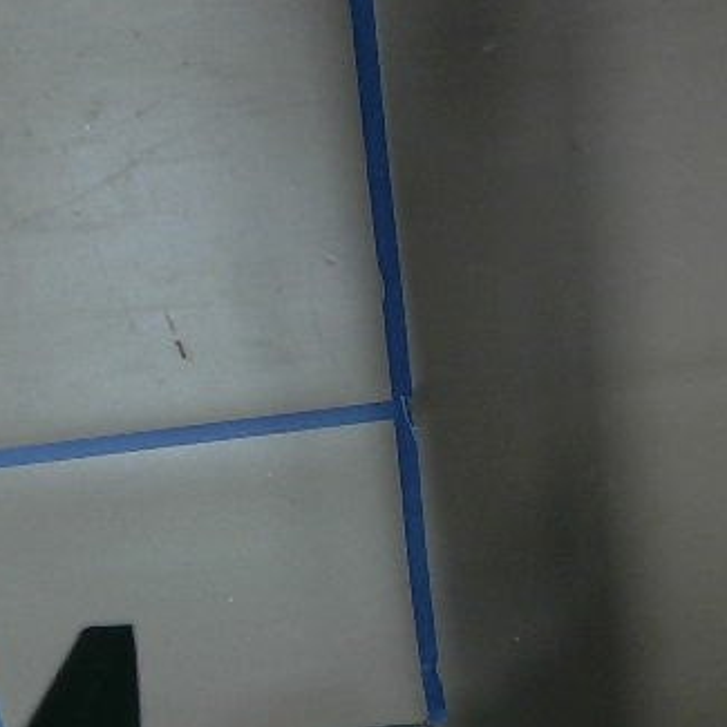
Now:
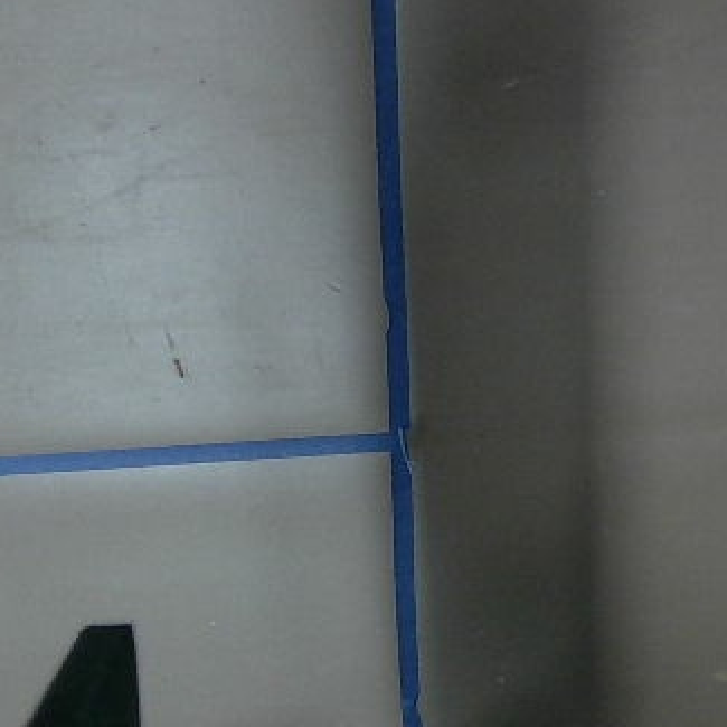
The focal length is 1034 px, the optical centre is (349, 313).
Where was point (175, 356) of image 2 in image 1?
[176, 338]
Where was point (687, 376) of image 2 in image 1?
[683, 327]
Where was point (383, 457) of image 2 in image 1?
[388, 425]
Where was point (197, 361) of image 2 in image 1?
[198, 341]
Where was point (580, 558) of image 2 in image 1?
[588, 513]
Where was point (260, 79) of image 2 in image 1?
[242, 57]
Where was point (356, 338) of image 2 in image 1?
[354, 309]
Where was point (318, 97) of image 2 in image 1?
[301, 72]
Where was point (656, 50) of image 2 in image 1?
[632, 4]
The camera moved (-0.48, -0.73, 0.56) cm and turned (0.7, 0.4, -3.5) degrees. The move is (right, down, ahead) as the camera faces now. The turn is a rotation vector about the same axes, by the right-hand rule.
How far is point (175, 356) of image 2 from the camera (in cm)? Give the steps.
Match in image 1: (176, 338)
Lens distortion: small
With the camera's turn undone = (176, 338) rotated by (-0.7, -0.4, 3.5) degrees = (167, 340)
Disparity in y = 340 - 356 = -16 px
Pixels from centre = 340 - 313 = 27 px
Depth = (focal length * move down - pixels from centre * move ahead) / disparity = (1034 * (-0.73) - 27 * 0.56) / (-16) = (-754.82 - 15.12) / (-16) = -769.94 / (-16) = 48.1 cm
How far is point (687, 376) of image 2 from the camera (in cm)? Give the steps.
Match in image 1: (683, 327)
Lens distortion: small
With the camera's turn undone = (683, 327) rotated by (-0.7, -0.4, 3.5) degrees = (673, 360)
Disparity in y = 360 - 376 = -16 px
Pixels from centre = 360 - 313 = 47 px
Depth = (focal length * move down - pixels from centre * move ahead) / disparity = (1034 * (-0.73) - 47 * 0.56) / (-16) = (-754.82 - 26.32) / (-16) = -781.14 / (-16) = 48.8 cm
